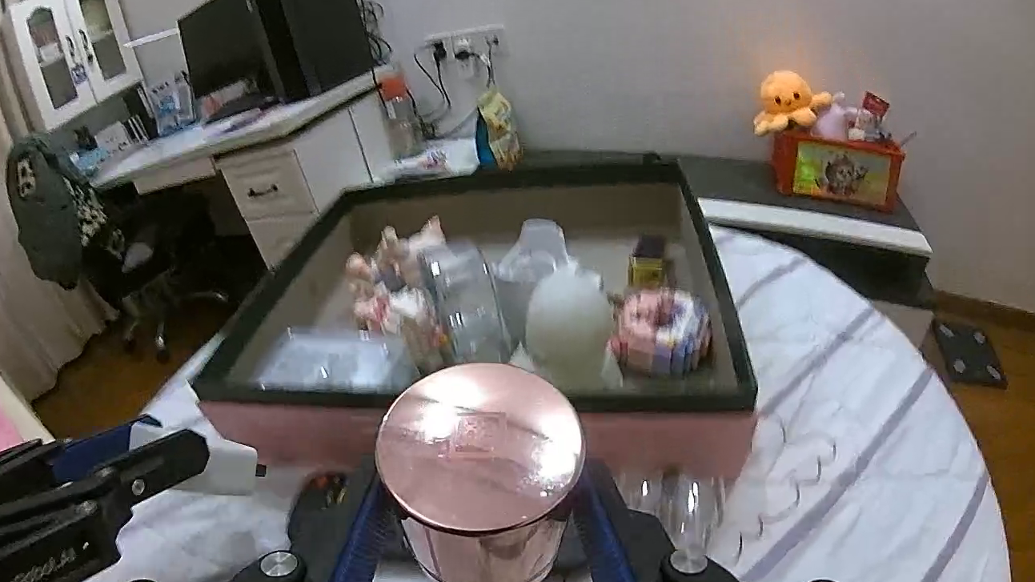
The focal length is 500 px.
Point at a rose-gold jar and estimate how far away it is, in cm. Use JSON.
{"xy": [478, 454], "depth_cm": 10.2}
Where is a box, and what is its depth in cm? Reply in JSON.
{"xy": [824, 168], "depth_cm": 88.0}
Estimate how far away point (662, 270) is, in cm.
27.1
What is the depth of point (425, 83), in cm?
135.1
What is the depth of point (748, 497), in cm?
18.9
